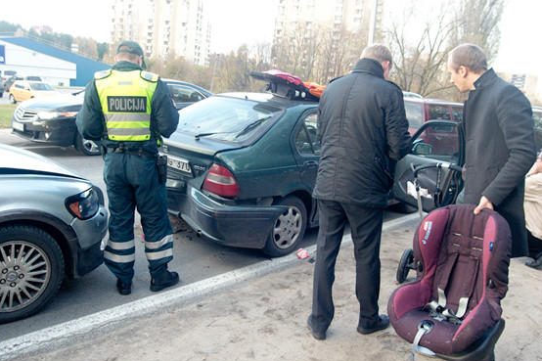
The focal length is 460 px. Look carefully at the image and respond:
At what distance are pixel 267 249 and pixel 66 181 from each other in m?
1.99

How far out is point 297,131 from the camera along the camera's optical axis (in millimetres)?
4785

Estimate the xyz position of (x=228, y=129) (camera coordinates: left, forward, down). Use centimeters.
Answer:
(43, 471, -52)

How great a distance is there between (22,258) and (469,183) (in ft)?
10.1

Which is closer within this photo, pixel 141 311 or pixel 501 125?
pixel 501 125

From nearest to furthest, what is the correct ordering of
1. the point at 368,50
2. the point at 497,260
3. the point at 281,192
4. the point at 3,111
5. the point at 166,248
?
the point at 497,260
the point at 368,50
the point at 166,248
the point at 281,192
the point at 3,111

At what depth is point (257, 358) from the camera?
9.71 feet

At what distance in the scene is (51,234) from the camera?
334 centimetres

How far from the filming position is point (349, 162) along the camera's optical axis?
10.0 ft

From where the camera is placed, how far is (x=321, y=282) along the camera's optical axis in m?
3.21

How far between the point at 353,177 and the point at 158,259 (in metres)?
1.76

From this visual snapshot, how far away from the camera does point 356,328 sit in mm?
3413

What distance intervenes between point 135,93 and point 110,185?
74 centimetres

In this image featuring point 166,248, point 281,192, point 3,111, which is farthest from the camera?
point 3,111

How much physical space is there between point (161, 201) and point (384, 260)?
249 cm

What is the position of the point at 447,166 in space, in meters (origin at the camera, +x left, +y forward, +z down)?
(-1.60, 4.19, -0.12)

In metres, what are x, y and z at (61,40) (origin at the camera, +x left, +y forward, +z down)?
(35.86, 79.37, -23.92)

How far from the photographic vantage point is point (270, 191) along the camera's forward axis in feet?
14.5

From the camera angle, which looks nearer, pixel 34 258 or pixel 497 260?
pixel 497 260

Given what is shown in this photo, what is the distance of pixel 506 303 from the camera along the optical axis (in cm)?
404

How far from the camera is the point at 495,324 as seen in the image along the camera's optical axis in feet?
8.51

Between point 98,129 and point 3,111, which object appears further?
point 3,111

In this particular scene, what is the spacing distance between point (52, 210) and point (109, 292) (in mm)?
880
